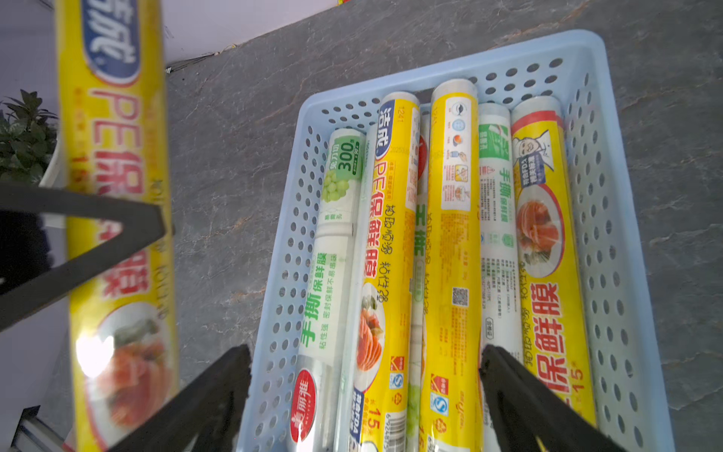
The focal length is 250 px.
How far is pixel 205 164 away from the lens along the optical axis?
1.510 feet

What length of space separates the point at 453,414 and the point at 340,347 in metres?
0.11

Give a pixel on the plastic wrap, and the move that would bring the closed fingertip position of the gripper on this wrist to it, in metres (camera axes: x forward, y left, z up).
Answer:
(454, 234), offset (0.083, -0.064, 0.042)

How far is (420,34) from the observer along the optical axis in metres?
0.35

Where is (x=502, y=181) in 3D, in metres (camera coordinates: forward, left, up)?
(0.209, -0.116, 0.030)

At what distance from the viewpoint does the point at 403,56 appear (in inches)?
13.68

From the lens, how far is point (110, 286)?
4.47 inches

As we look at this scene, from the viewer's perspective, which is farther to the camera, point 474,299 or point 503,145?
point 503,145

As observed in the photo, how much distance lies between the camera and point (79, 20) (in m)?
0.11

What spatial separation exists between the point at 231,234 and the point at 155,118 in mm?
280

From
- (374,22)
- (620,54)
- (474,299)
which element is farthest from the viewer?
(374,22)

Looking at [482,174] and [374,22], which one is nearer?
[482,174]

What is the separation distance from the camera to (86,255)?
9.7cm

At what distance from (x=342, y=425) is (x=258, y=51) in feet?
1.89

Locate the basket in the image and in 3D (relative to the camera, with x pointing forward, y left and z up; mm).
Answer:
(625, 187), at (148, -154, 18)

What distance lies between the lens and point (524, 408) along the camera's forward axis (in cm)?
7.2

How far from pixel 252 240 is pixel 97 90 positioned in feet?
0.87

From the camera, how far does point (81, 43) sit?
110 millimetres

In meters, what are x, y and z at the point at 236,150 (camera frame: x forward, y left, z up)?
(0.435, 0.216, 0.113)
